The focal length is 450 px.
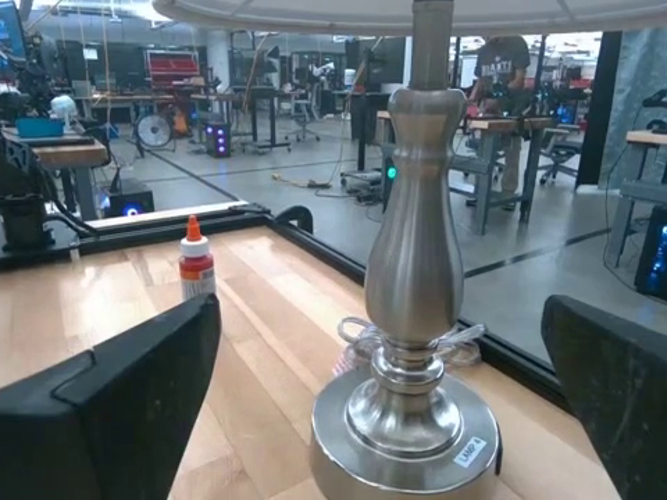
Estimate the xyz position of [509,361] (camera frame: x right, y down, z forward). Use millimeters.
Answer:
(159, 101, 408)

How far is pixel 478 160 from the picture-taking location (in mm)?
3300

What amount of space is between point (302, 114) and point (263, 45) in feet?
2.897

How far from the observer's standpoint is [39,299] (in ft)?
1.736

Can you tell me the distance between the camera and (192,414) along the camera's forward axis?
93 millimetres

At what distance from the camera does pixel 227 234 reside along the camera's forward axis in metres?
0.767

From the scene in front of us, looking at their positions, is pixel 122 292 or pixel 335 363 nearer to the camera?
pixel 335 363

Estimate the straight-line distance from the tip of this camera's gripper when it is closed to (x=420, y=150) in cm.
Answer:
13.7

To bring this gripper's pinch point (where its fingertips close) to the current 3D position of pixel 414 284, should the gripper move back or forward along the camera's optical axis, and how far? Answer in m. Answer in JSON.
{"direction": "forward", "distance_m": 0.135}

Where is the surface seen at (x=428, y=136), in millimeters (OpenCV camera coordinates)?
(46, -55, 218)

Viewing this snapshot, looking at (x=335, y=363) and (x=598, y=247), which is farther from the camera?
(x=598, y=247)

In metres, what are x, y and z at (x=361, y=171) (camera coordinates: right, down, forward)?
(0.277, -0.768, 4.419)

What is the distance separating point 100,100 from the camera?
13.954ft

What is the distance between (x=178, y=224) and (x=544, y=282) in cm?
233.3

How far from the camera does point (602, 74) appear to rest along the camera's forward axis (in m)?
3.771

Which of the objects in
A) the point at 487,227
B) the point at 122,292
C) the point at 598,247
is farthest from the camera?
the point at 487,227

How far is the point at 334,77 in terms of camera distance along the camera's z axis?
5.210m

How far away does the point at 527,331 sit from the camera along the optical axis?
2078 mm

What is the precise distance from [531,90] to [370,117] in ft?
5.073

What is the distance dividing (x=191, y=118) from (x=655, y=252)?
4.407m

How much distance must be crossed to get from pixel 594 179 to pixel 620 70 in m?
0.931

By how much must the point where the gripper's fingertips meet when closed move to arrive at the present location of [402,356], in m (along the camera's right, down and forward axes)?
(0.031, 0.045, 0.162)

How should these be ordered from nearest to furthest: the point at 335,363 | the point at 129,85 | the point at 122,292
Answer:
the point at 335,363 → the point at 122,292 → the point at 129,85

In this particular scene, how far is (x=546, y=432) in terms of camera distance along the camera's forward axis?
13.36 inches

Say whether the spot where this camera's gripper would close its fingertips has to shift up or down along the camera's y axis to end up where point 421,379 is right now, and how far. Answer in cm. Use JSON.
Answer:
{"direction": "down", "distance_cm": 6.0}

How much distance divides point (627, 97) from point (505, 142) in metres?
1.191

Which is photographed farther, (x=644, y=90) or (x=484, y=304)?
(x=644, y=90)
